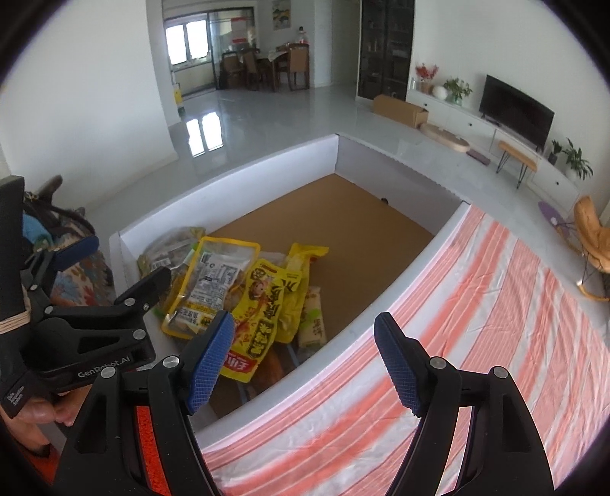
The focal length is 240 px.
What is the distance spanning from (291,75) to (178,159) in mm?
2742

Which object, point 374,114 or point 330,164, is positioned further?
point 374,114

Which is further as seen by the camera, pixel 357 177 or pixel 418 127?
pixel 418 127

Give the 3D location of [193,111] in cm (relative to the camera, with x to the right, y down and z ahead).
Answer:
(-182.8, -234.9, 313.6)

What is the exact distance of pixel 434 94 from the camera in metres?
2.097

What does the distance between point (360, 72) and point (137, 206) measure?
3.390 meters

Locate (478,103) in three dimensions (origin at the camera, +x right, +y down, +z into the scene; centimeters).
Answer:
(200.1, -170.1, 173.0)

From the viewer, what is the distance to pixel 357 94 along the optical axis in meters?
3.017

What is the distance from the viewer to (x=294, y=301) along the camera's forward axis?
0.266m

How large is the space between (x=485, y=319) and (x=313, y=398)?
259mm

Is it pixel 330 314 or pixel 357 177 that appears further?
pixel 357 177

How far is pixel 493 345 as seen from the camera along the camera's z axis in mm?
226

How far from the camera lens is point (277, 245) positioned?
34.3 centimetres

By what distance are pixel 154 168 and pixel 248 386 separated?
8.037 feet

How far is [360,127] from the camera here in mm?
2260

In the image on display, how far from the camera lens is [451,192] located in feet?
0.913

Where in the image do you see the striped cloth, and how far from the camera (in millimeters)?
(438,324), 257 millimeters

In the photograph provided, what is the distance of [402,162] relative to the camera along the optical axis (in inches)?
12.83
